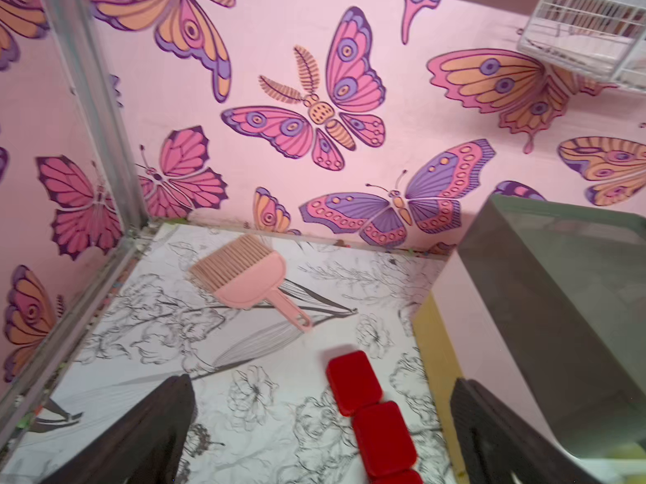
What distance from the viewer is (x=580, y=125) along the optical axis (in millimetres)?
420

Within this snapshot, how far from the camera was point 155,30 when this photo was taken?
341 mm

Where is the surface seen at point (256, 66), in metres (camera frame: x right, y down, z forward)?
(-0.089, -0.219, 0.367)

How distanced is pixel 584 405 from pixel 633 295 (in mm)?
99

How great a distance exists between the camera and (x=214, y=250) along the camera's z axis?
46.0 centimetres

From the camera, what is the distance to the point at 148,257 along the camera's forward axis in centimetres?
43.0

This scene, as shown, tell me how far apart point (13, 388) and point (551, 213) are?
1.912ft

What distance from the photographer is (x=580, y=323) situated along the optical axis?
0.602ft

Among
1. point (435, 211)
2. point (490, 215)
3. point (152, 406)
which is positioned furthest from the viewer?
point (435, 211)

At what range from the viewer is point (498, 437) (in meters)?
0.080

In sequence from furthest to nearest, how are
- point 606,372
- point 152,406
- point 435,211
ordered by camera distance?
point 435,211 > point 606,372 > point 152,406

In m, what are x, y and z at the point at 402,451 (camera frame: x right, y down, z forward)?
(0.080, 0.199, 0.285)

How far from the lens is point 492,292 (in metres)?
0.256

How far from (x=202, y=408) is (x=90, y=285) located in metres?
0.244

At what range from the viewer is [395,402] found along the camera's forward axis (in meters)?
0.316

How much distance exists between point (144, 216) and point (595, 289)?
598 millimetres

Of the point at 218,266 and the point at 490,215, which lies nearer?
the point at 490,215

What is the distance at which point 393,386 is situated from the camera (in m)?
0.354

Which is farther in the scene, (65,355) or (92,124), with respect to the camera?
(92,124)

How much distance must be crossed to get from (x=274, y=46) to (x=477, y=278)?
354 mm

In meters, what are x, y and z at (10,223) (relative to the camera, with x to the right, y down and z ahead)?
(-0.357, -0.019, 0.318)

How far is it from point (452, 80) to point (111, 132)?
0.484 metres

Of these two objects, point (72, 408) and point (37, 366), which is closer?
point (72, 408)
